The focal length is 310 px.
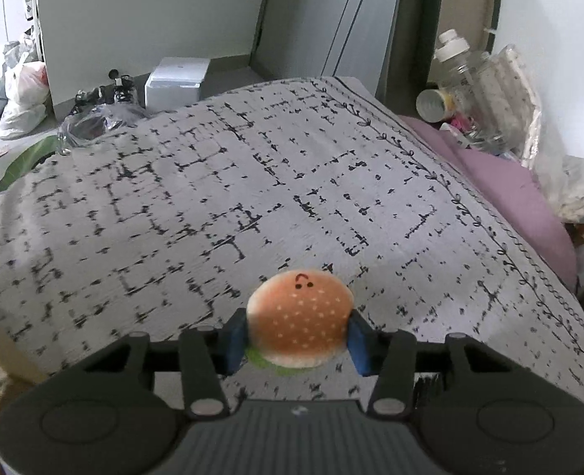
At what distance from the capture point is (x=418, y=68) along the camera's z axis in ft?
1.449

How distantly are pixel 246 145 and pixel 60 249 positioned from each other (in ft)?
0.608

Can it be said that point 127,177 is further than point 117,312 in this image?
Yes

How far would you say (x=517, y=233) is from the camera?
0.296 metres

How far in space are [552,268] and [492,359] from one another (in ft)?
1.189

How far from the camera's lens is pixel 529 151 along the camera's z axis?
0.365 m

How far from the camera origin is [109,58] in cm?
86.6

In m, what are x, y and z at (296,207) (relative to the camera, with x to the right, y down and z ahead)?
(0.004, -0.024, 0.251)

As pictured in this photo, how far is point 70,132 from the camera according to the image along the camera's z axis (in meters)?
0.724

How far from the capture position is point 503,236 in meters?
0.281

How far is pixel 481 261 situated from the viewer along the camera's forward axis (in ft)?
0.842

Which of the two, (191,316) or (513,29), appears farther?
(513,29)

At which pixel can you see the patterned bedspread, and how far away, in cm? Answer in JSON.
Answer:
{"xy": [226, 197], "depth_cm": 24.3}

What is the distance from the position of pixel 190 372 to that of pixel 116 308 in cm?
14.0

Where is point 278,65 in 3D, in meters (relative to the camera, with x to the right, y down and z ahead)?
(-0.062, -0.744, 1.198)

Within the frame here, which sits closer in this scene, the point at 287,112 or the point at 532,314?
the point at 532,314

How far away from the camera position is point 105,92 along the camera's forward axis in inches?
34.35

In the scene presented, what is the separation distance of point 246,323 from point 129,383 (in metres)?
0.070
